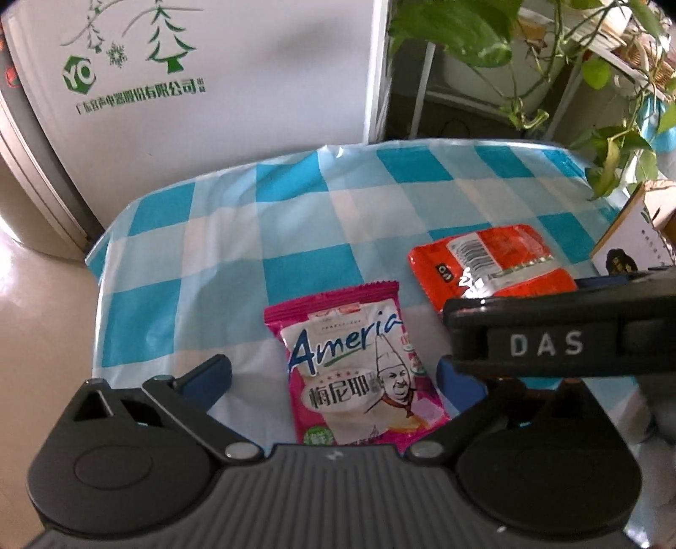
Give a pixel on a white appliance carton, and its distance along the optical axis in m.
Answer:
(211, 85), 0.230 m

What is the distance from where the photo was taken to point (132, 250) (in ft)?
0.650

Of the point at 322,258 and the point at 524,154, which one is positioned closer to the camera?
the point at 322,258

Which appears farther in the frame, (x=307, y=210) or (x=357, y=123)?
(x=357, y=123)

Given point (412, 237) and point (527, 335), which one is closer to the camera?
point (527, 335)

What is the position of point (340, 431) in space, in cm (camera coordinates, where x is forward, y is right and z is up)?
(12.0, 0.3, -6.1)

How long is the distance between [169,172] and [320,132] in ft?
0.686

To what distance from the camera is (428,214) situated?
0.218m

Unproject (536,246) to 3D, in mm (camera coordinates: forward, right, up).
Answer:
(163, 123, 23)

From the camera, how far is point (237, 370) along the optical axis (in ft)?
0.488

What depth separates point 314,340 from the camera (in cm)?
14.3

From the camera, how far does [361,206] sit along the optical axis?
22.0 centimetres

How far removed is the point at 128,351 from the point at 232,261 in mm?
86

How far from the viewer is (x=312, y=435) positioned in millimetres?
120

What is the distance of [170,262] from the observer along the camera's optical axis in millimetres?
189

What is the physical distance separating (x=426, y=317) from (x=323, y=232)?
86 mm

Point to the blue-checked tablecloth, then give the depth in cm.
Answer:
(220,270), 18.3 cm

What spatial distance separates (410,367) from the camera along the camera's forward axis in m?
0.134

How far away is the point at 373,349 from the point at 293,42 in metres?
0.227
